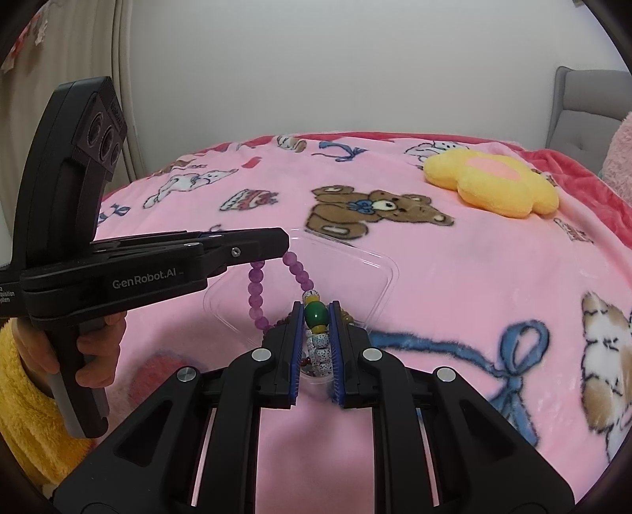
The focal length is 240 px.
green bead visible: yes
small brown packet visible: no
